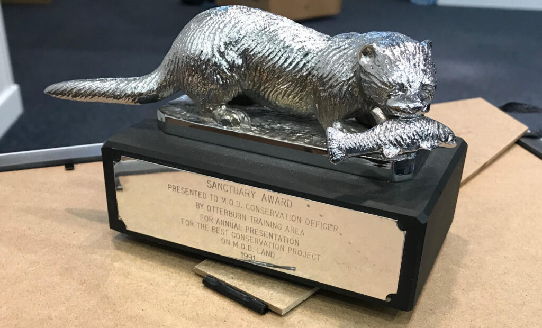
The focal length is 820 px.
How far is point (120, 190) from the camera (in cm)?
57.6
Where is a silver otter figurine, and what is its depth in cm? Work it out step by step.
Pixel: (286, 78)
Endpoints: (48, 87), (432, 87)
Size in pixels = 432 − 48 = 384 px
True size ≈ 26.0 cm
Depth = focal length × true size ÷ size in pixels = 820 × 26.0 ÷ 384 = 55.5 cm
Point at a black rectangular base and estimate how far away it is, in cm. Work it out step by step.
Pixel: (297, 188)
Endpoints: (105, 176), (443, 239)
Size in pixels = √((443 − 105)² + (239 − 176)²) = 344 px
True size ≈ 22.5 cm
Depth = focal length × true size ÷ size in pixels = 820 × 22.5 ÷ 344 = 53.6 cm
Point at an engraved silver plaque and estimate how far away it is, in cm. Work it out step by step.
Pixel: (262, 226)
Endpoints: (116, 187), (400, 265)
Size in pixels = √((400 − 116)² + (265 − 187)²) = 295 px
True size ≈ 19.4 cm
Depth = focal length × true size ÷ size in pixels = 820 × 19.4 ÷ 295 = 53.9 cm
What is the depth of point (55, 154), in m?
0.72
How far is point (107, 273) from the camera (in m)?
0.57
